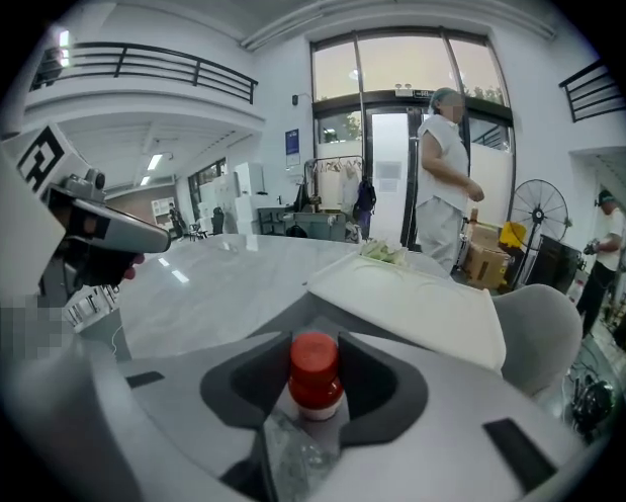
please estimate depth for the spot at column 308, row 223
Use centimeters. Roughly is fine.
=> 241
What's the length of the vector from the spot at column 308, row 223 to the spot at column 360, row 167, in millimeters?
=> 1220
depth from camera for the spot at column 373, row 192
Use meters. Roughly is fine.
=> 2.18
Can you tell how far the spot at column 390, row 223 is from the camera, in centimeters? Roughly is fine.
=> 251
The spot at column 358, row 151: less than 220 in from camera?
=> yes
